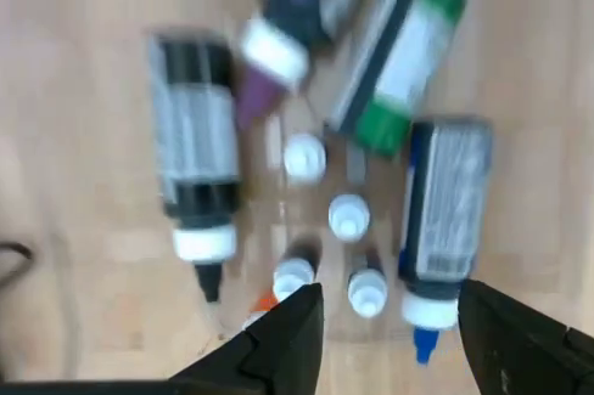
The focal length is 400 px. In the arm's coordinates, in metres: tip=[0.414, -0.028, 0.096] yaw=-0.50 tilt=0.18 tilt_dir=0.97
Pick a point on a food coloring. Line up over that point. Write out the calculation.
Food coloring: at (351, 219)
Where the gripper would land: (368, 228)
Error right in the picture: about -0.010 m
Error up in the picture: about 0.009 m
Picture right, in the arm's axes = (cos(yaw), sin(yaw)) = (cos(-0.50), sin(-0.50)) = (0.878, -0.479)
Picture up, in the arm's axes = (-sin(yaw), cos(yaw)) = (0.479, 0.878)
Move = error right * picture right + error up * picture up = -0.010 * (0.878, -0.479) + 0.009 * (0.479, 0.878) = (-0.004, 0.013) m
New position = tip + move = (0.414, -0.028) + (-0.004, 0.013) = (0.410, -0.015) m
Distance to move = sqrt((-0.004)^2 + 0.013^2) = 0.014 m
Lined up before moving (within 0.02 m)? 0.014 < 0.02, so yes
